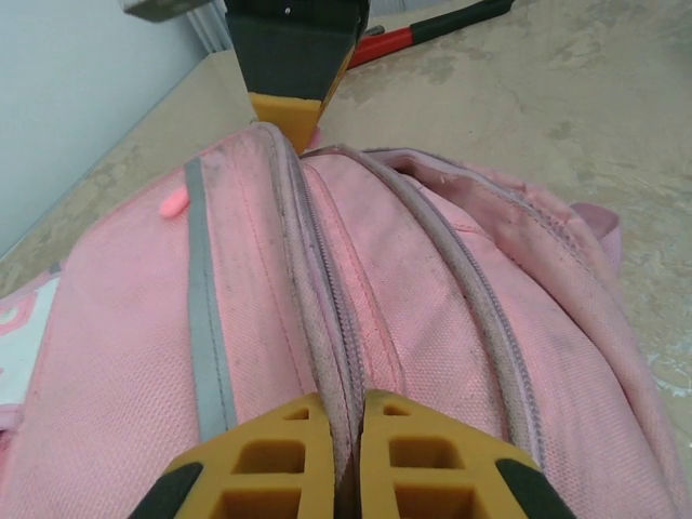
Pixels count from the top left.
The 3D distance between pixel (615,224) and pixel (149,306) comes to 250 millimetres.
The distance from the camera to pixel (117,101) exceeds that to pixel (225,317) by 576 millimetres.
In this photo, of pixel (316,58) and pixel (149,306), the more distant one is pixel (316,58).
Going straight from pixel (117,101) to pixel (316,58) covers 647 millimetres.
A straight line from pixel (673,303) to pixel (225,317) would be 224 millimetres long.
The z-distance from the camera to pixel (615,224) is 244 millimetres.
